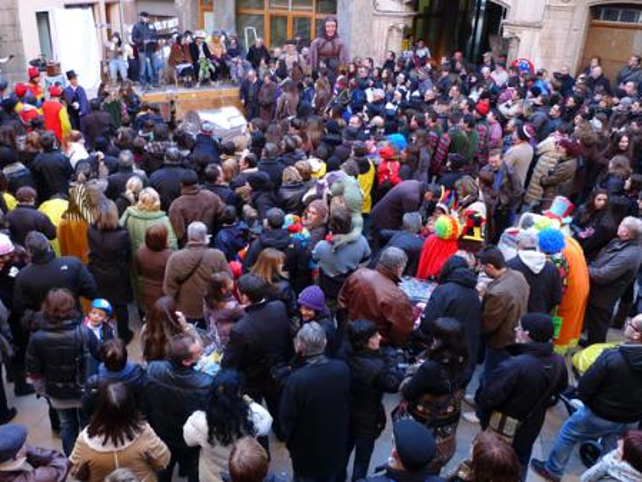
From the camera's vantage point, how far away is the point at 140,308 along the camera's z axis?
6.33 m

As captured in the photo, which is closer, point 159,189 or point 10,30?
point 159,189

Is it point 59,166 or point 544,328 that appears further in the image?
point 59,166

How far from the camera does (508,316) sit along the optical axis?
484 centimetres

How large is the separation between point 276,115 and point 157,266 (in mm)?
8094

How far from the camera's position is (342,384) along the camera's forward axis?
3.65m

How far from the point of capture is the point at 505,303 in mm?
4779

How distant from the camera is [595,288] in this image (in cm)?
588

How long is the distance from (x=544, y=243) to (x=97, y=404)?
3814 millimetres

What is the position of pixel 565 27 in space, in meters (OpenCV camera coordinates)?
(5.87, -5.13, 14.69)

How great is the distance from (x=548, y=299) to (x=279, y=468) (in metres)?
2.65

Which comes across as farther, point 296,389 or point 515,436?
point 515,436

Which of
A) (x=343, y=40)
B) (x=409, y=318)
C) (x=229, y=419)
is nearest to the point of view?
(x=229, y=419)

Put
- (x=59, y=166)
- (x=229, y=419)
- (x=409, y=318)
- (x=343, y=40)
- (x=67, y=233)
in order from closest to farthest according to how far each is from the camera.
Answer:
(x=229, y=419) < (x=409, y=318) < (x=67, y=233) < (x=59, y=166) < (x=343, y=40)

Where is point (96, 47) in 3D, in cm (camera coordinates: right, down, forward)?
(-612, -526, 1577)

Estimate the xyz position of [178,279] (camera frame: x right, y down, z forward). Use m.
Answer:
(-1.24, 0.33, 5.05)

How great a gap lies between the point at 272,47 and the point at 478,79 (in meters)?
7.80

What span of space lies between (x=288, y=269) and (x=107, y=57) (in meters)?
13.2

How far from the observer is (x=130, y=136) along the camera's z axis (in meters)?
7.45

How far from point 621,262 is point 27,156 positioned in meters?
6.67

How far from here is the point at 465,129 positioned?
8641 millimetres

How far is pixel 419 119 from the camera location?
872 centimetres

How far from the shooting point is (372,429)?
402 cm
